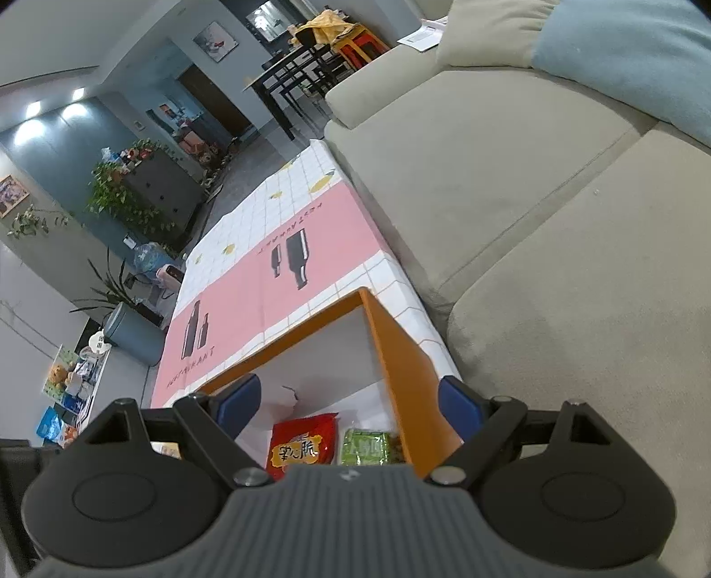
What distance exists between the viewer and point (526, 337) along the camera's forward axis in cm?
24.5

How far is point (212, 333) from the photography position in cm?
57.2

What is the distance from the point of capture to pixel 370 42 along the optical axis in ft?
6.702

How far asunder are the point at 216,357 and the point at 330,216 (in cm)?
30.5

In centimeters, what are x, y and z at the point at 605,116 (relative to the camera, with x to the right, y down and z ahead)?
(32.9, -22.9, 30.6)

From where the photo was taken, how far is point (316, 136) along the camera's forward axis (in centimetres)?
253.8

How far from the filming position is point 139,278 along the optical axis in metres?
2.407

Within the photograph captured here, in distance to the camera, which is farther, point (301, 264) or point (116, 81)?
point (116, 81)

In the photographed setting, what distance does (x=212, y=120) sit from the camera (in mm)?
4402

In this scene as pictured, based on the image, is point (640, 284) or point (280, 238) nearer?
point (640, 284)

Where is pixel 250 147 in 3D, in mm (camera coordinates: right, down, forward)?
(-1376, -1873, 4010)

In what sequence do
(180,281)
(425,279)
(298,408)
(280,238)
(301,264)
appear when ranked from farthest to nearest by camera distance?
(180,281), (280,238), (301,264), (425,279), (298,408)

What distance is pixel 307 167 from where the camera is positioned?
0.811 m

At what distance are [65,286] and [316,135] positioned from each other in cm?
224.3

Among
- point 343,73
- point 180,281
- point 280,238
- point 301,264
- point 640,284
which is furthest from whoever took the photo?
point 343,73

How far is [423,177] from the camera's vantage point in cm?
47.2

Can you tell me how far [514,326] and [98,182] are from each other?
323.3 centimetres

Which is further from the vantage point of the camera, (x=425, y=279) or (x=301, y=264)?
(x=301, y=264)

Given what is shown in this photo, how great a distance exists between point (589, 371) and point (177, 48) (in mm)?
5354

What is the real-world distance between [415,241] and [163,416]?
35.8 cm

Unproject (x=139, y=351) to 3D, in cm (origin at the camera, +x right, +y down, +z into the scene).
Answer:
(-123.9, 35.2, 161.8)

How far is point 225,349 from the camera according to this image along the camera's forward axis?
51.3 centimetres

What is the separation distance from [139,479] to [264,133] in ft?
15.011
